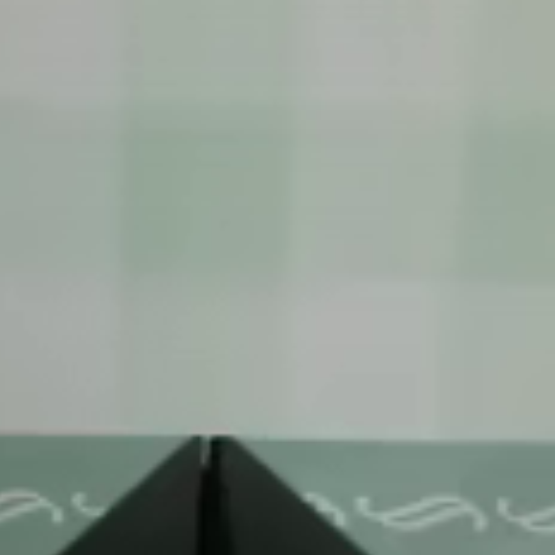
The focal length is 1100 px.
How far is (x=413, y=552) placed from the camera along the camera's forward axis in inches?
11.47

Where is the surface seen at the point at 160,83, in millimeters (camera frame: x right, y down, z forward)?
(-27, -45, 254)

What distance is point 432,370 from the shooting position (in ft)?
0.915

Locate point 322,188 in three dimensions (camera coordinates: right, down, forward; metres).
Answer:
(0.011, -0.021, 0.265)

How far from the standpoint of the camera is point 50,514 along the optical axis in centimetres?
27.8

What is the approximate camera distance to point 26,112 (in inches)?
9.94

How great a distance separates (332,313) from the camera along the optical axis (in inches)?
10.74

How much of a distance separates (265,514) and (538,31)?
151mm

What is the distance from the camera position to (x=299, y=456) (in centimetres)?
28.1

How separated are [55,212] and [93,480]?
0.070 m

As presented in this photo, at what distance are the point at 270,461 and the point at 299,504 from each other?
118mm

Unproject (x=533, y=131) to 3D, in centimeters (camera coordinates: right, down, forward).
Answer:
(6.1, -3.5, 26.7)

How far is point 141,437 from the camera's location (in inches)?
10.83

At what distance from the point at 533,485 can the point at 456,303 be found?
0.176 ft

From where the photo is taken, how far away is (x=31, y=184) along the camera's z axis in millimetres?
257

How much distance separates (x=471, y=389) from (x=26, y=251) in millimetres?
116

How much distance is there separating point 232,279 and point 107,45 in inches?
2.50

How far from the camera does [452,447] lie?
285 mm
